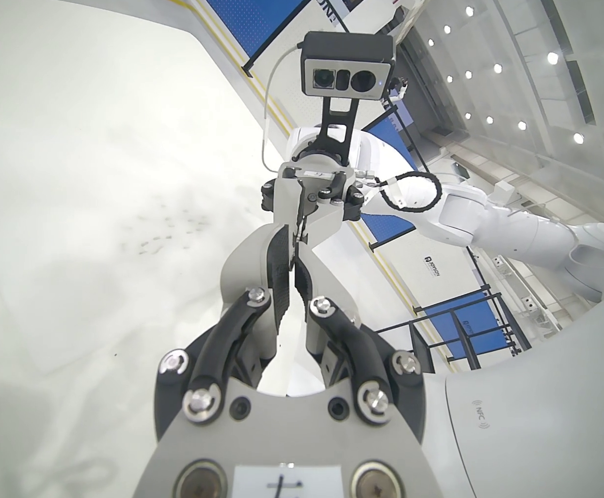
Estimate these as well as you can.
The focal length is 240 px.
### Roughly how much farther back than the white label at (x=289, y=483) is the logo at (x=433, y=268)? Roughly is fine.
around 3.8 metres

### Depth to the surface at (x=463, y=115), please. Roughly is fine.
around 6.2 metres

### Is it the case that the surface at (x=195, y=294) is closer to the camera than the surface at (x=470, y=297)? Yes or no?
yes

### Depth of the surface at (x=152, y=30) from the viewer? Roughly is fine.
around 0.4 metres

